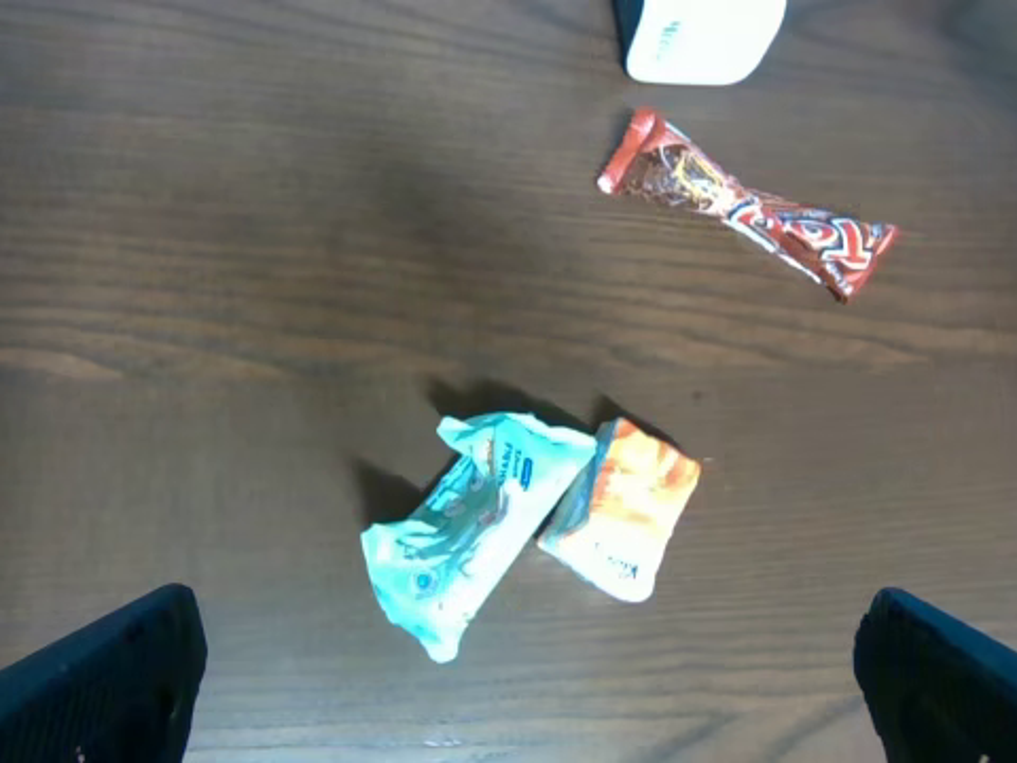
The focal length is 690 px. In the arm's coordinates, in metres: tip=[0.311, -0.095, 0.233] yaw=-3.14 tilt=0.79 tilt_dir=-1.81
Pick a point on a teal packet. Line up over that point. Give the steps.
Teal packet: at (439, 554)
Where the gripper would land: (408, 604)
Error right in the image ≈ 0.012 m
Error up in the image ≈ 0.021 m
Image right, in the arm's axes = (cos(yaw), sin(yaw)) = (cos(-3.14), sin(-3.14)) = (-1.000, -0.002)
Image up, in the arm's axes = (-sin(yaw), cos(yaw)) = (0.002, -1.000)
Move = error right × image right + error up × image up = 0.012 × (-1.000, -0.002) + 0.021 × (0.002, -1.000) = (-0.012, -0.021) m
Target = tip + move = (0.311, -0.095) + (-0.012, -0.021) = (0.299, -0.116) m
Length of the move = √((-0.012)² + (-0.021)²) = 0.024 m
Lined up before moving (within 0.02 m)? 0.024 ≥ 0.02, so no
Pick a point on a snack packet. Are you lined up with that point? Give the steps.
Snack packet: at (617, 511)
Where the gripper would land: (408, 604)
Error right in the image ≈ 0.094 m
Error up in the image ≈ 0.042 m
Image right, in the arm's axes = (cos(yaw), sin(yaw)) = (cos(-3.14), sin(-3.14)) = (-1.000, -0.002)
Image up, in the arm's axes = (-sin(yaw), cos(yaw)) = (0.002, -1.000)
Move = error right × image right + error up × image up = 0.094 × (-1.000, -0.002) + 0.042 × (0.002, -1.000) = (-0.094, -0.042) m
Target = tip + move = (0.311, -0.095) + (-0.094, -0.042) = (0.217, -0.137) m
Length of the move = √((-0.094)² + (-0.042)²) = 0.103 m
Lined up (within 0.02 m)? 0.103 ≥ 0.02, so no
